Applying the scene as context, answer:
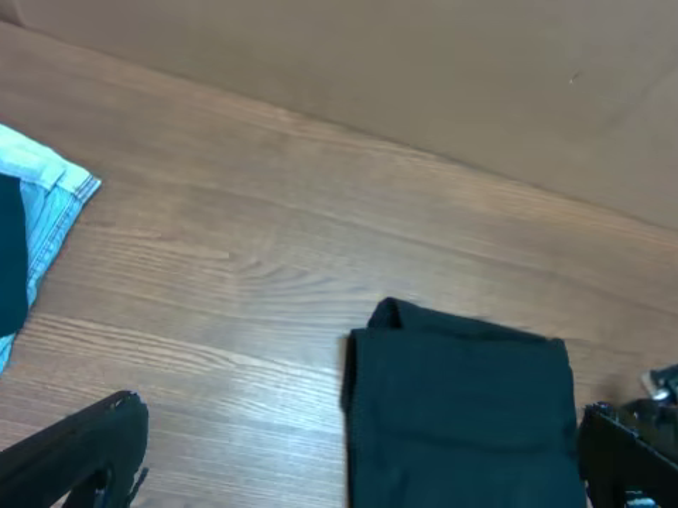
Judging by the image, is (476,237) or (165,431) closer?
(165,431)

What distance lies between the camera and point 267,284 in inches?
23.49

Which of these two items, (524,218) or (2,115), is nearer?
(2,115)

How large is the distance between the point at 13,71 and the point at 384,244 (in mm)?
548

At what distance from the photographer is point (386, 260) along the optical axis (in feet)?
2.131

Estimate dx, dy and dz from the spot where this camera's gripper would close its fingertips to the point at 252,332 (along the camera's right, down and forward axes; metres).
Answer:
(-0.110, 0.062, 0.473)

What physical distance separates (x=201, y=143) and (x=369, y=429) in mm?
444

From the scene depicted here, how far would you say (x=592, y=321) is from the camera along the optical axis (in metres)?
0.693

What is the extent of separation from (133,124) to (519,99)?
20.92 inches

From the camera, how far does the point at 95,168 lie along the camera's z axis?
604mm

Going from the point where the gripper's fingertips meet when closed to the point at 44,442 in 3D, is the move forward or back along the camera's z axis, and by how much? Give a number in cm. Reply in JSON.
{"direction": "back", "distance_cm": 2.3}

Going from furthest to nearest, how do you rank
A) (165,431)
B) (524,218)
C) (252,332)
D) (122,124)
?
(524,218) → (122,124) → (252,332) → (165,431)

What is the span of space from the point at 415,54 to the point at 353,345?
1.259 ft

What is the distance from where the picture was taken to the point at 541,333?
66.2 cm

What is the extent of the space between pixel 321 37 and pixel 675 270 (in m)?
0.721

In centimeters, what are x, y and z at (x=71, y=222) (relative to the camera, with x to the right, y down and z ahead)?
(-31.2, -3.7, 55.5)

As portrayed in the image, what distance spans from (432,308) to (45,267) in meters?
0.473

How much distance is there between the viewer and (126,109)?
647mm

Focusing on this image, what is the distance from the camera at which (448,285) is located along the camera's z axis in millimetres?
657

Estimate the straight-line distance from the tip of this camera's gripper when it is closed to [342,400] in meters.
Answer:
0.487

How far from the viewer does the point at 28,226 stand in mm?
517

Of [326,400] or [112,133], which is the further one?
[112,133]

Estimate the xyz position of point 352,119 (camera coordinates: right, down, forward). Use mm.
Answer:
(22, -209, 711)

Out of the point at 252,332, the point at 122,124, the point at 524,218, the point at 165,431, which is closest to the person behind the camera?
the point at 165,431

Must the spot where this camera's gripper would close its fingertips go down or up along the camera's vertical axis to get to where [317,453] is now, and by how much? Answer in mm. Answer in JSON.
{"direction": "down", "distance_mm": 197}

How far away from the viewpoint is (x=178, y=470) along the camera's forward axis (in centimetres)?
49.4

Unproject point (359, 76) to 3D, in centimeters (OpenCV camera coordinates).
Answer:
(3.0, -24.6, 63.5)
